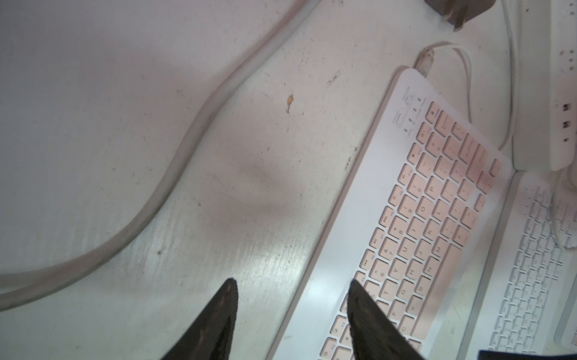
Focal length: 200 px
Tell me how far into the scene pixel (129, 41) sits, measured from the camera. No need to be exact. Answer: 4 inches
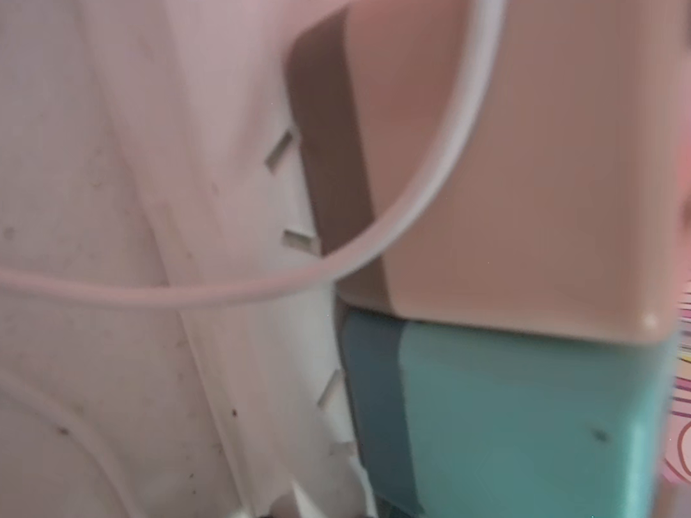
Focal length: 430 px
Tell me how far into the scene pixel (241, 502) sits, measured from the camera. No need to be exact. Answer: 4 inches
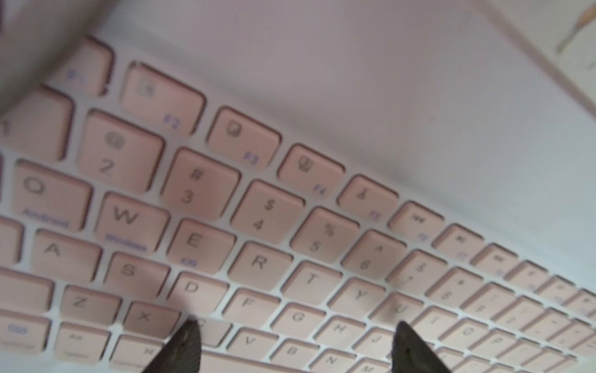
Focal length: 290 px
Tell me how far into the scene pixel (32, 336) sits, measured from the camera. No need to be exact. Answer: 4 inches
